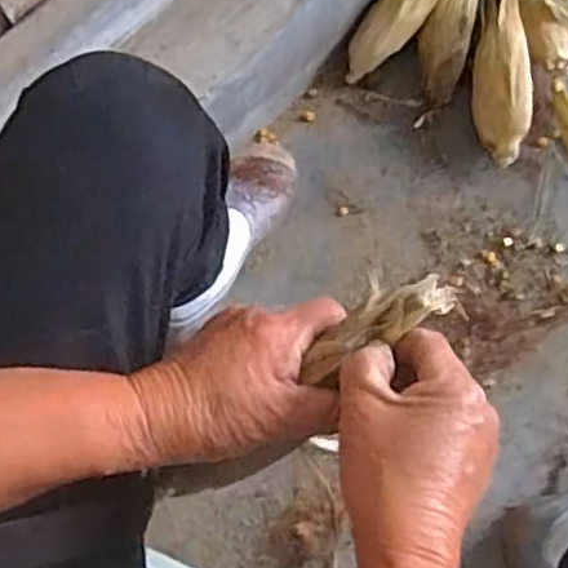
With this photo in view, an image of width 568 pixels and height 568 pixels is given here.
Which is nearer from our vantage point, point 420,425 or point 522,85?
point 420,425

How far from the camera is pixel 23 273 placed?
0.40 meters

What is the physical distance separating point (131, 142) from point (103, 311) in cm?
8.4

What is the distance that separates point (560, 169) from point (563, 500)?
1.108ft

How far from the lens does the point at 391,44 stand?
2.712 ft

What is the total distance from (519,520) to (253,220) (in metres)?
0.38

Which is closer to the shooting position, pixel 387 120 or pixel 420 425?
pixel 420 425

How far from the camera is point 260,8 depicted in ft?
2.29

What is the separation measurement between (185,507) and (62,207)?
491 mm

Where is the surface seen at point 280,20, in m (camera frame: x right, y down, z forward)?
(-0.003, -0.233, 0.699)

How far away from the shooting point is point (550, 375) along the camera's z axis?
81.6 centimetres

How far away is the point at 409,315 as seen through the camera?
1.306ft

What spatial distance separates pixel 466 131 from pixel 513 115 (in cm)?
5.7

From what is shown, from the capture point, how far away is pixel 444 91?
0.83m

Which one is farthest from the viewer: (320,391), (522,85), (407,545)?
(522,85)

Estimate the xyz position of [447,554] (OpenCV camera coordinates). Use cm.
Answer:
(6.7, 11.0, 33.6)

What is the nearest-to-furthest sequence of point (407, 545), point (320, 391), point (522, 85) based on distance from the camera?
point (407, 545) → point (320, 391) → point (522, 85)

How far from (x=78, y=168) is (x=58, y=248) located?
40 millimetres

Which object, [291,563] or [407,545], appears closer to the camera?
[407,545]

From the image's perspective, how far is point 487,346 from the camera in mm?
817

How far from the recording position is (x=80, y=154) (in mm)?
405

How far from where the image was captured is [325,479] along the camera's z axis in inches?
31.91

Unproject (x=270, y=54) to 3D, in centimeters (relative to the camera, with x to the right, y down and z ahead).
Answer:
(-1.2, -20.8, 72.3)
